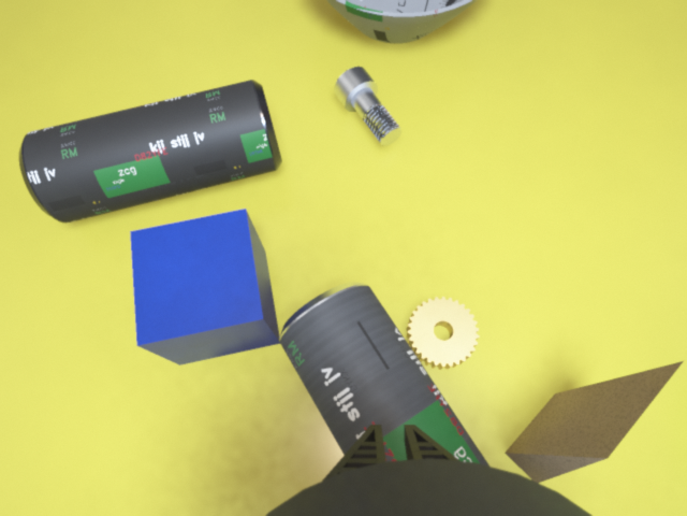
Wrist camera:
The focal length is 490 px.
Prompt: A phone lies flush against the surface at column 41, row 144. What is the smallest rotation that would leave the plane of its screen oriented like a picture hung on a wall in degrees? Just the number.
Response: 85

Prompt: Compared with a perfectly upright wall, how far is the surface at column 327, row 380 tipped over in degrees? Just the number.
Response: 52

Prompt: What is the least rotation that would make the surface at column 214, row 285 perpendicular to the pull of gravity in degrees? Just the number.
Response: 0

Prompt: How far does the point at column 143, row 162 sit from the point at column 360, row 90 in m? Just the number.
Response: 0.136

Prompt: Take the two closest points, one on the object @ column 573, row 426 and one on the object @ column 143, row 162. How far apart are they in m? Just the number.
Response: 0.194

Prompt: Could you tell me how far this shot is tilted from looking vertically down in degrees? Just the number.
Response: 21

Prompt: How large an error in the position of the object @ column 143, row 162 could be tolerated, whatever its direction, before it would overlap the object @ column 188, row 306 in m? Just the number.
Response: 0.036

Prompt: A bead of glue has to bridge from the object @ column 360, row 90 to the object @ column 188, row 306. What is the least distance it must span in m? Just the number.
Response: 0.096

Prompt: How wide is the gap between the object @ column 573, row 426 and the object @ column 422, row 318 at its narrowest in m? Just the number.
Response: 0.044

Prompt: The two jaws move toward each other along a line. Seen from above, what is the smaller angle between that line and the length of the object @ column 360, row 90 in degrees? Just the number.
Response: 59

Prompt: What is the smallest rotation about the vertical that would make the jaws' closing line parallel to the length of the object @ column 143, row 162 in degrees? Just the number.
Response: 16

